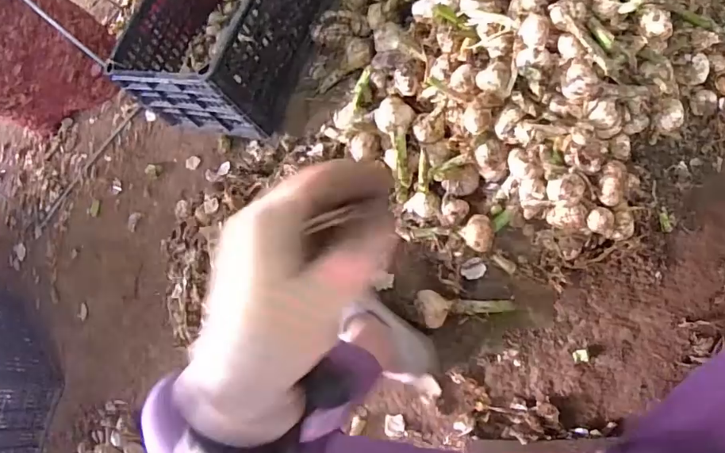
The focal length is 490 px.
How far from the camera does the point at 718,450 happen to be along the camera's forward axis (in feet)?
0.861

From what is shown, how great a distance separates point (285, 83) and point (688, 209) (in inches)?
28.35

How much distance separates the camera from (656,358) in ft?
1.891

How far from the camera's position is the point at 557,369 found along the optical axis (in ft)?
2.050

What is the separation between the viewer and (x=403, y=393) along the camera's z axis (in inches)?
27.57

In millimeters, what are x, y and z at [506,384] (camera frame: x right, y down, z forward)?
(195, 227, 648)

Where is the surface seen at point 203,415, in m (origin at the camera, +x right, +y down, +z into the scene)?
(-0.083, 0.089, 0.217)

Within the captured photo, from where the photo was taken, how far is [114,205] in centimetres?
95.8

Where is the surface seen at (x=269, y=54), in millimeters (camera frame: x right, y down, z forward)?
(-179, -295, 820)

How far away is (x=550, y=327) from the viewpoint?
2.123ft

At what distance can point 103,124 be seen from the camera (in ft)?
3.423

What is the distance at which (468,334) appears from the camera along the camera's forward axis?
0.689m

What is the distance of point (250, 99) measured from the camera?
794mm
